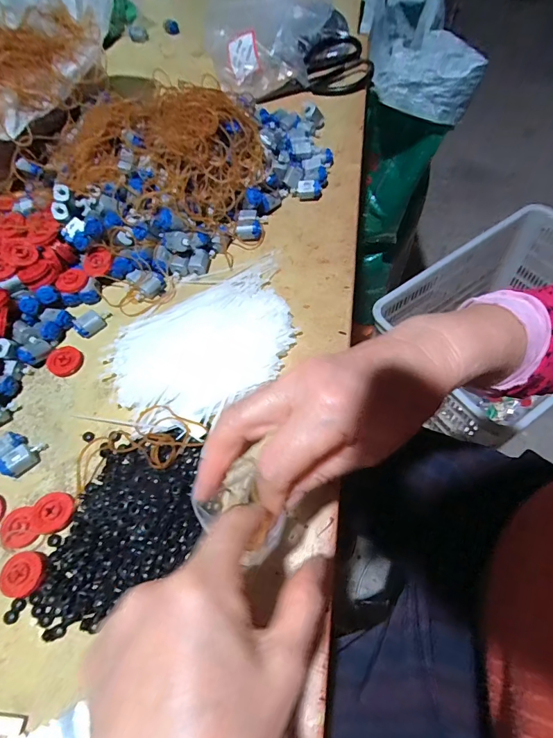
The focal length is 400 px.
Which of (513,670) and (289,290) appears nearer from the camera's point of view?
(513,670)

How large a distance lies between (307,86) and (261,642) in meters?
0.690

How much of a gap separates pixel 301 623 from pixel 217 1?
783mm

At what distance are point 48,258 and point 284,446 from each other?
0.389m

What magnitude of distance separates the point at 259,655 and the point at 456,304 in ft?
3.906

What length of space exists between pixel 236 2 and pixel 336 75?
0.161 meters

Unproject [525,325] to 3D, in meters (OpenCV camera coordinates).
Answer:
(0.163, -0.027, 0.253)

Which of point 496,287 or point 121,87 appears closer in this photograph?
point 121,87

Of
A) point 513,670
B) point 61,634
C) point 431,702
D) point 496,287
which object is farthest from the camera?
point 496,287

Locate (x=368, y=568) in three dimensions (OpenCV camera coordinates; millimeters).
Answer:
(224, 484, 894)

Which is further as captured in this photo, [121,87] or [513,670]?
[121,87]

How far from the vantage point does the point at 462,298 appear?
1.142m

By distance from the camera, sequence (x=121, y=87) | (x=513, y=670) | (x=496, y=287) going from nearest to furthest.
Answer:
1. (x=513, y=670)
2. (x=121, y=87)
3. (x=496, y=287)

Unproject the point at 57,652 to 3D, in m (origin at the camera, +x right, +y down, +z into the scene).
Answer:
(-0.156, 0.204, 0.275)

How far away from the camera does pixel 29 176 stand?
528 millimetres

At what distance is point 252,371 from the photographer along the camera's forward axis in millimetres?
372

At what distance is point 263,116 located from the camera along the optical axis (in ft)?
1.735

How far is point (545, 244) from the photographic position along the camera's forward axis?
3.415 feet

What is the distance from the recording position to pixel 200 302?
0.433m

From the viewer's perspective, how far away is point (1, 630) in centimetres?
28.8

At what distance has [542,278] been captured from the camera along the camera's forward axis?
1.134 metres

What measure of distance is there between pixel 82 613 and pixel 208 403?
185 mm

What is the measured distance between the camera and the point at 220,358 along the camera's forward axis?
1.261 ft
